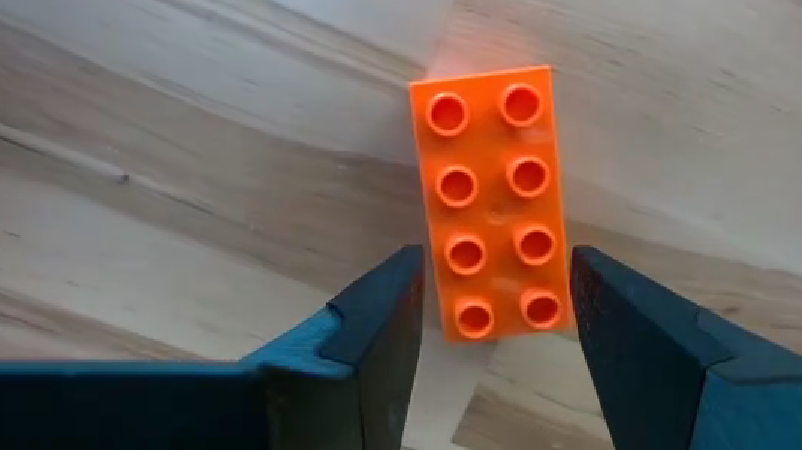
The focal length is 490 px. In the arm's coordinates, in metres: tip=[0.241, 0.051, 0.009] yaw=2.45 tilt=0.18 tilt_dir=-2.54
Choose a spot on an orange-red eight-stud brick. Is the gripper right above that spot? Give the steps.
Orange-red eight-stud brick: pixel (488, 181)
Spot straight below the gripper: (505, 269)
Gap right in the image ≈ -0.004 m
Gap up in the image ≈ 0.020 m
Image right, in the arm's axes = (cos(yaw), sin(yaw)) = (cos(2.45), sin(2.45)) = (-0.770, 0.638)
Image up, in the arm's axes = (-sin(yaw), cos(yaw)) = (-0.638, -0.770)
Move = gap right * image right + gap up * image up = -0.004 * (-0.770, 0.638) + 0.020 * (-0.638, -0.770) = (-0.010, -0.018) m
Goal = tip + move = (0.241, 0.051) + (-0.010, -0.018) = (0.231, 0.033) m
Distance to move = sqrt((-0.010)^2 + (-0.018)^2) = 0.021 m
Lined up (within 0.02 m)? 0.021 >= 0.02, so no
